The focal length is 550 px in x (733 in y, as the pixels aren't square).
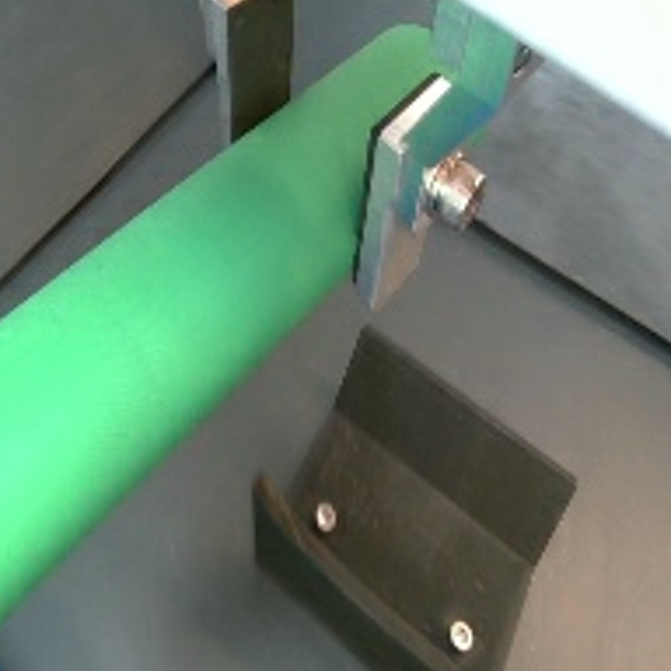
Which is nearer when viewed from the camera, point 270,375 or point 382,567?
point 382,567

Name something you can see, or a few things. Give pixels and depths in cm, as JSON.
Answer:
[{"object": "fixture", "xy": [421, 539], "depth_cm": 28.8}]

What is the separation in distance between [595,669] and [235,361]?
242 millimetres

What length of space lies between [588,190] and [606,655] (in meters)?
0.21

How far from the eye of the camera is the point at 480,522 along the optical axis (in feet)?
0.97

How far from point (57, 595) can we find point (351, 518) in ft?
0.49

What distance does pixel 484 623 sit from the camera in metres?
0.27

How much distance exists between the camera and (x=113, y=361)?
108 millimetres

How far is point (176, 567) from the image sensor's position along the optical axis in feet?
0.90

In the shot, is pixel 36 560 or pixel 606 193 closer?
pixel 36 560

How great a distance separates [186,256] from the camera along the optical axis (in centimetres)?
12.2

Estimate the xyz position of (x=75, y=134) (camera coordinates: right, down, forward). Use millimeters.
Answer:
(-178, -104, 356)

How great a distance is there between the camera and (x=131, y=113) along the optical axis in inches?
15.12

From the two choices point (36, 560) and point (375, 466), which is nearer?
point (36, 560)

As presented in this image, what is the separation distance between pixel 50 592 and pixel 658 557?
12.37 inches

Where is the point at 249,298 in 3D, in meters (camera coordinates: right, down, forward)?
(-0.020, -0.006, 0.126)

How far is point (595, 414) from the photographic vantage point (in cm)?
34.1

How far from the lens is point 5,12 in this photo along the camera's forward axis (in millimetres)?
321
